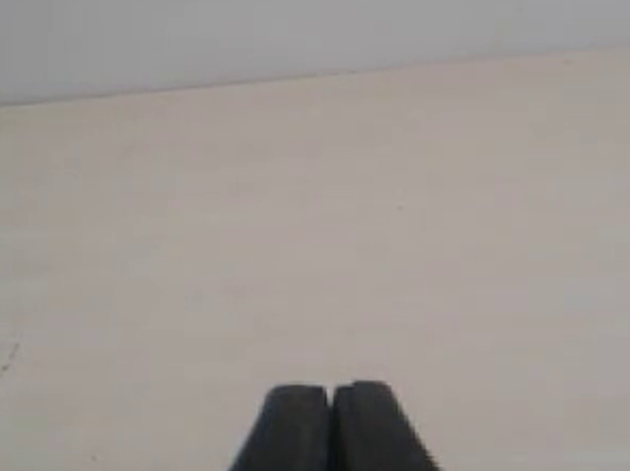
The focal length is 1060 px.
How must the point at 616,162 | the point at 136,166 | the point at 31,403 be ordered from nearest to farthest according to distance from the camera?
the point at 31,403
the point at 616,162
the point at 136,166

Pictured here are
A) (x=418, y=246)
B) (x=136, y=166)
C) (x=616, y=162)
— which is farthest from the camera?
(x=136, y=166)

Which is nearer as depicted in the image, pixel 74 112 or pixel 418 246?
pixel 418 246

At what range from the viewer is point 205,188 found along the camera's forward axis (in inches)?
22.55

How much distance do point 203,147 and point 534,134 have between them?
0.621 ft

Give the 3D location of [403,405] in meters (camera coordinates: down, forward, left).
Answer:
(0.065, 0.413, -0.034)

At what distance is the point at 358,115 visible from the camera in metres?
0.629

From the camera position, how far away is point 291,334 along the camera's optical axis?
0.458 meters

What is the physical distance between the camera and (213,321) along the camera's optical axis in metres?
0.471

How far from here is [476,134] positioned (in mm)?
594

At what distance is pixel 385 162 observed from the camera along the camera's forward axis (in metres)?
0.576

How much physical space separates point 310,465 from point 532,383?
1.094 feet

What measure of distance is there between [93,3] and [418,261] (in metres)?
0.289

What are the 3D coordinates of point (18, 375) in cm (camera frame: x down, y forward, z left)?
(5.8, 45.2, 12.5)

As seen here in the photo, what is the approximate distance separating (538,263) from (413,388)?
0.101 m

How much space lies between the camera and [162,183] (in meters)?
0.582

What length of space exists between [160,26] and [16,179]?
13.7 centimetres

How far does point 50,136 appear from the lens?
0.644 meters

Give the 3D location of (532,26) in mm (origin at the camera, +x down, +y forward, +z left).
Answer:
(-132, 665, -138)

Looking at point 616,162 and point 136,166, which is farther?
point 136,166

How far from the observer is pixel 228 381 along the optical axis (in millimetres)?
437

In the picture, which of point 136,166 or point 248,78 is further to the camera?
point 248,78

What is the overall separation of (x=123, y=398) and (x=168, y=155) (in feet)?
0.678
